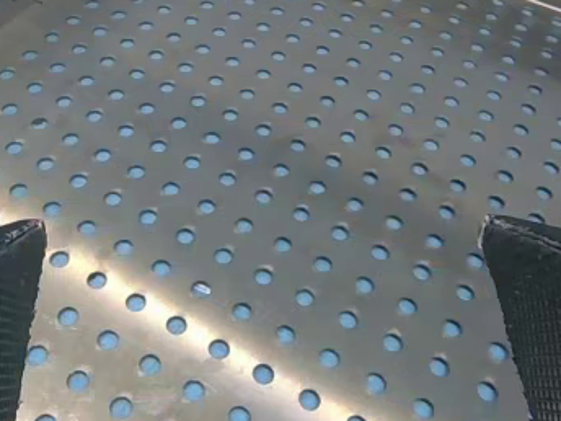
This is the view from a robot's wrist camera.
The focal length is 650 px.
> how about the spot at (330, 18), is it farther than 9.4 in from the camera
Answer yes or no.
Yes.
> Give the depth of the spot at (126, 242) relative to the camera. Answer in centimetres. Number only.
23.8
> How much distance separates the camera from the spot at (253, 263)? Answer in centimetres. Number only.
24.2
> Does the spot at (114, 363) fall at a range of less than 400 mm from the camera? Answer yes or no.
Yes.
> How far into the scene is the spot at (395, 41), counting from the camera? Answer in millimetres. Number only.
339
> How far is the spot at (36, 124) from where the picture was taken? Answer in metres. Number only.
0.264
